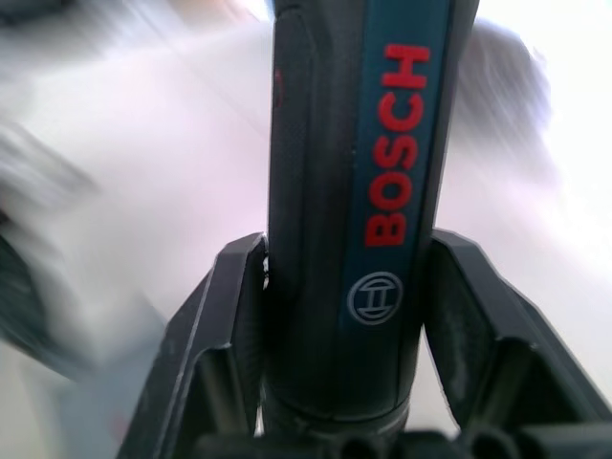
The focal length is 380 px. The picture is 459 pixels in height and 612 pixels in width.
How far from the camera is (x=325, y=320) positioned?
73 mm

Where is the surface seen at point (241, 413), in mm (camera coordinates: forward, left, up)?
(63, 11, -31)

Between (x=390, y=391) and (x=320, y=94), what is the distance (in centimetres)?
6.3

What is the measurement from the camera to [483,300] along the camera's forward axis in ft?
0.204

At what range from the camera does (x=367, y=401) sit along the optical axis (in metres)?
0.081

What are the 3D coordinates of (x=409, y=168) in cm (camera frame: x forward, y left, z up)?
(6.4, -1.8, 1.0)

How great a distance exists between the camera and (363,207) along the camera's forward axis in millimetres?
65

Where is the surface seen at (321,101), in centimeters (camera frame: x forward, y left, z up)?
(6.2, -0.3, 2.1)

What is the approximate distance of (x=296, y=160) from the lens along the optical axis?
6.8cm

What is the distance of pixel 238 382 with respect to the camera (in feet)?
0.201

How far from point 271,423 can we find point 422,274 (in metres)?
0.052

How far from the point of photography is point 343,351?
7.5 centimetres

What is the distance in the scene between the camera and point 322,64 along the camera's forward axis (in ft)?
0.198

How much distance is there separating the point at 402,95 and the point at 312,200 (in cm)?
2.3

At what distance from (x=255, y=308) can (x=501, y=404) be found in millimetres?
46

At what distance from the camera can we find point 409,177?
0.213 ft
